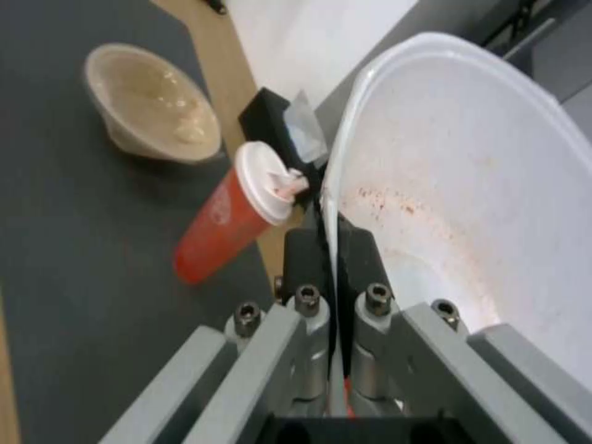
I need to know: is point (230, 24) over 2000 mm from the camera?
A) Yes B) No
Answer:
B
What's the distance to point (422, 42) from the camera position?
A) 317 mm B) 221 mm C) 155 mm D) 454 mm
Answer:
C
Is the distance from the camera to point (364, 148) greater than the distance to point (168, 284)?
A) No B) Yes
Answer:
A
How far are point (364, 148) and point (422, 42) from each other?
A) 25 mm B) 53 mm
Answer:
B
